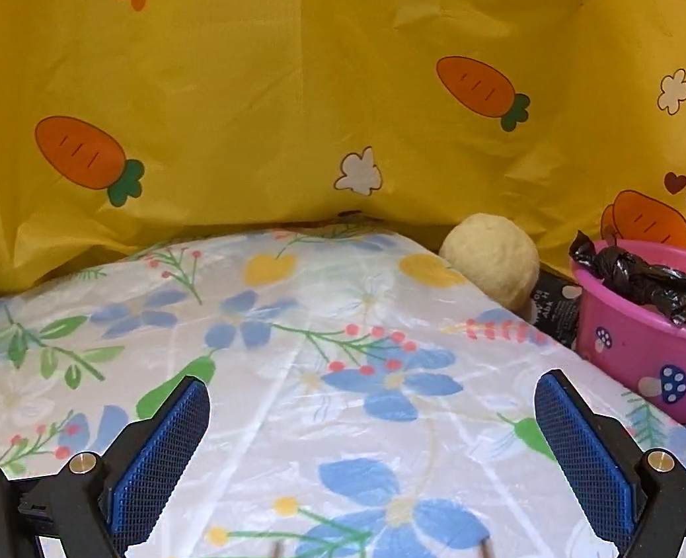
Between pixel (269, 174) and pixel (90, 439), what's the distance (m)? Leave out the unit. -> 0.336
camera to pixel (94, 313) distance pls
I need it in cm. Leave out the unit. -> 37.7
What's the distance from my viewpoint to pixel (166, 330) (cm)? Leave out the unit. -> 36.5
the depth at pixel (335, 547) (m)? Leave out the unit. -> 0.179
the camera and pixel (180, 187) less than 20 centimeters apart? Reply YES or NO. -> NO
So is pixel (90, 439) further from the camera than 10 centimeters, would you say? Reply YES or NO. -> YES
